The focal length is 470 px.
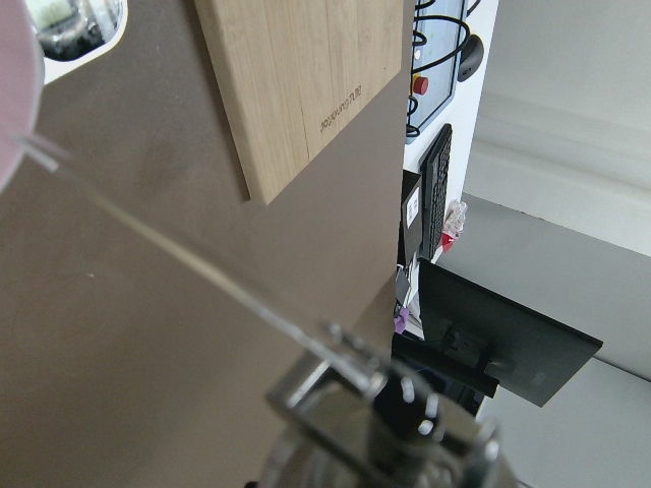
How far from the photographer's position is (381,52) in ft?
1.50

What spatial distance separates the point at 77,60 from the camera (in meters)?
0.21

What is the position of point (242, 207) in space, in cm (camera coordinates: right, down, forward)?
(-7.0, -2.9, 39.0)

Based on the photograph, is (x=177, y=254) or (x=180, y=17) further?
(x=177, y=254)

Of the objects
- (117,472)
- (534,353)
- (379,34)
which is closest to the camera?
(117,472)

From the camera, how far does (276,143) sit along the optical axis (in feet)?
1.20

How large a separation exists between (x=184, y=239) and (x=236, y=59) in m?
0.13

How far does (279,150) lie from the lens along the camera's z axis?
1.228 feet

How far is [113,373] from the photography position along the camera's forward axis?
0.33 metres

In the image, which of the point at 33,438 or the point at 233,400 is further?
the point at 233,400

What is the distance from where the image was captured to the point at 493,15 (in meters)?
1.13

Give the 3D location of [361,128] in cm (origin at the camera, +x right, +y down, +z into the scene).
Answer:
(3.9, -12.6, 51.9)

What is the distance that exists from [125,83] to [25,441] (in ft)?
0.74

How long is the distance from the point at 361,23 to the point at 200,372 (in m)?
0.34

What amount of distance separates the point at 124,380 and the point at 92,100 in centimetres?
20.6

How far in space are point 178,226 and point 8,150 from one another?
0.23 metres

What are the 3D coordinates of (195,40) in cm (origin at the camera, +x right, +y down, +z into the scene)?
(-7.9, -12.2, 28.4)

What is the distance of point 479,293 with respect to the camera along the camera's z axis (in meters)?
0.82

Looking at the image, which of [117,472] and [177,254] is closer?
[177,254]

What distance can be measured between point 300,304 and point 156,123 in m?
0.32

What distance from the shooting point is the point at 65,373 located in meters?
0.30

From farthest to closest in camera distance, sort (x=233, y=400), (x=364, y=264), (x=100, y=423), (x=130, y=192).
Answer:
(x=364, y=264), (x=233, y=400), (x=100, y=423), (x=130, y=192)

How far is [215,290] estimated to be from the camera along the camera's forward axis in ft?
1.31
